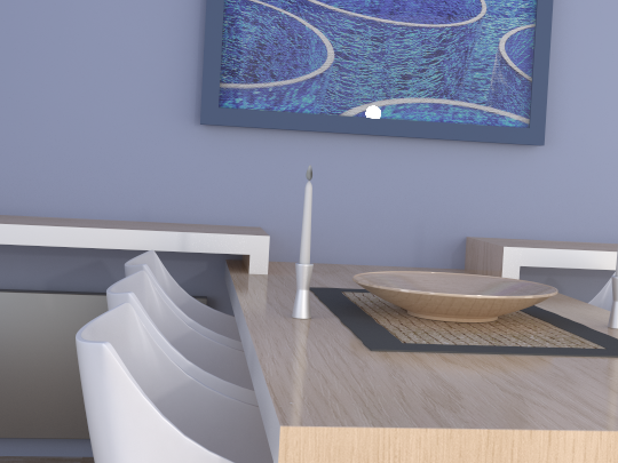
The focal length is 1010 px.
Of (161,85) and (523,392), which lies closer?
(523,392)

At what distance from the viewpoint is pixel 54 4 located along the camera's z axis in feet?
11.6

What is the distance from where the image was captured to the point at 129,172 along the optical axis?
3.60 m

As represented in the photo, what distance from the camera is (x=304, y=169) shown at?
3.67m

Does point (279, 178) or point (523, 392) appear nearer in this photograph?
point (523, 392)

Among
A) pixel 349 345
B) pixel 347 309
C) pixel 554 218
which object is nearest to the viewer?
pixel 349 345

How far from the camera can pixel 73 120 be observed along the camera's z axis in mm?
3564

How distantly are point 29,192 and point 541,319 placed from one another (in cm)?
192

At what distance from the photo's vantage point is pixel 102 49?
3.56 m

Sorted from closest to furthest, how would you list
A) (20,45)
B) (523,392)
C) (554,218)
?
1. (523,392)
2. (20,45)
3. (554,218)

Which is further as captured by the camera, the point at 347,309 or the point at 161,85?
the point at 161,85

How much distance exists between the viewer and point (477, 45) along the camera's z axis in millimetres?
3635

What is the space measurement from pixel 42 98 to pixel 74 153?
217 millimetres

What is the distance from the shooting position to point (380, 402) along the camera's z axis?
1.49m

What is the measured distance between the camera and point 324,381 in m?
1.63

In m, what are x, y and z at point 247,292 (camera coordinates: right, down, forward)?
(-0.16, 0.16, 2.74)

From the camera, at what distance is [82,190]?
11.8ft

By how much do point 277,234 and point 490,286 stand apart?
1.22m

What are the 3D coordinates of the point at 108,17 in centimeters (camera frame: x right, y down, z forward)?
(-70, -75, 355)

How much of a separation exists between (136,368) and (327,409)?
565 millimetres

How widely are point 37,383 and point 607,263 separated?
1.97 metres

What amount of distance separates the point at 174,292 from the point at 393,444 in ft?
5.83

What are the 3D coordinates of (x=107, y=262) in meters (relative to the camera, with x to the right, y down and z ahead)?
(-0.71, 0.11, 3.61)
